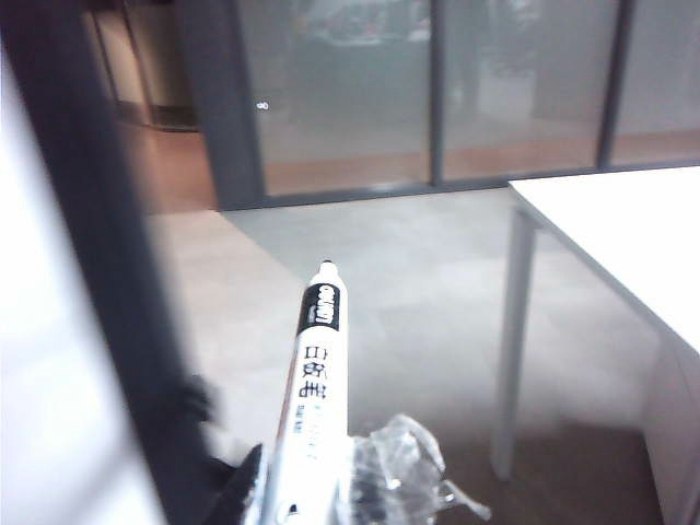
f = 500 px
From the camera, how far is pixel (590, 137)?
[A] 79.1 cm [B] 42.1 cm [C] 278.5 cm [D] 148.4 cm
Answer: C
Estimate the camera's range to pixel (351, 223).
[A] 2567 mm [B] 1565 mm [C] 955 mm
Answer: A
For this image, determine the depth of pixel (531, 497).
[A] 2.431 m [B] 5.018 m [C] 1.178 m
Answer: C
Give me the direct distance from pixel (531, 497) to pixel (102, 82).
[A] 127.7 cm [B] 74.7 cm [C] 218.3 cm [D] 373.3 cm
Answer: A
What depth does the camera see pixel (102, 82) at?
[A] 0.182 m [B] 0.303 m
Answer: A
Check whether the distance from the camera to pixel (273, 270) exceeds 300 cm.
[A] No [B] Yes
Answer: A
